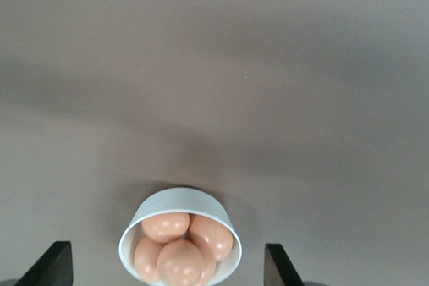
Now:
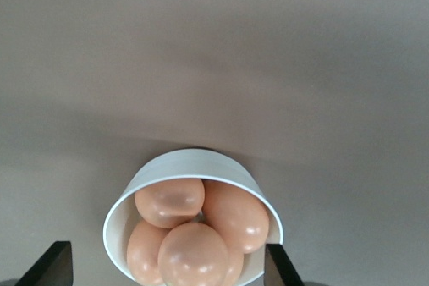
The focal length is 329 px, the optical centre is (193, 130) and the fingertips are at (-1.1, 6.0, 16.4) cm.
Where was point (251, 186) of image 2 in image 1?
[221, 217]
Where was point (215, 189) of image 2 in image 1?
[197, 218]
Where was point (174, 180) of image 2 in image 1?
[169, 213]
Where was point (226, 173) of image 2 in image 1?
[205, 208]
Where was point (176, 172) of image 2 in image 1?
[170, 206]
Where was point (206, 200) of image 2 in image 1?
[190, 225]
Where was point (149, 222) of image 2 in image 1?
[151, 238]
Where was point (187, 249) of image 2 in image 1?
[176, 257]
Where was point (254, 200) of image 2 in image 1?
[223, 227]
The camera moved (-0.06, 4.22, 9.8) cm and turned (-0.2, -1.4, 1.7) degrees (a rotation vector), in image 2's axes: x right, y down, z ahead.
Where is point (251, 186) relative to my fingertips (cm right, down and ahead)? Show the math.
Same point in image 1: (221, 217)
Lens distortion: small
With the camera's turn undone = (221, 217) rotated by (0.2, 1.4, -1.7) degrees = (232, 215)
Parallax in y = 215 − 186 = 29 px
Pixels from centre = 215 − 130 = 85 px
Depth = (focal length × move down − pixels from centre × move ahead) ÷ parallax = (329 × 4.22 − 85 × 9.8) ÷ 29 = (1388.38 − 833) ÷ 29 = 555.38 ÷ 29 = 19.2 cm
Right of the camera = (x − centre x) × depth ÷ focal length = (251 − 193) × 19.2 ÷ 329 = 3.4 cm
Down from the camera = (y − centre y) × depth ÷ focal length = (186 − 130) × 19.2 ÷ 329 = 3.3 cm
From the fingertips = (right, down, depth) − fingertips = (3.4, 3.3, 19.2) − (-1.1, 6.0, 16.4) = (4.5, -2.7, 2.8) cm
Between the fingers? no
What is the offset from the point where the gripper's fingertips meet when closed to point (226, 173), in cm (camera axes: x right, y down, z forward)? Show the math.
Same point in image 1: (205, 208)
Lens distortion: small
With the camera's turn undone = (205, 208) rotated by (0.2, 1.4, -1.7) degrees = (215, 206)
Parallax in y = 206 − 173 = 33 px
Pixels from centre = 206 − 130 = 76 px
Depth = (focal length × move down − pixels from centre × move ahead) ÷ parallax = (329 × 4.22 − 76 × 9.8) ÷ 33 = (1388.38 − 744.8) ÷ 33 = 643.58 ÷ 33 = 19.5 cm
Right of the camera = (x − centre x) × depth ÷ focal length = (226 − 193) × 19.5 ÷ 329 = 2.0 cm
Down from the camera = (y − centre y) × depth ÷ focal length = (173 − 130) × 19.5 ÷ 329 = 2.5 cm
From the fingertips = (right, down, depth) − fingertips = (2.0, 2.5, 19.5) − (-1.1, 6.0, 16.4) = (3.1, -3.5, 3.1) cm
Between the fingers? no
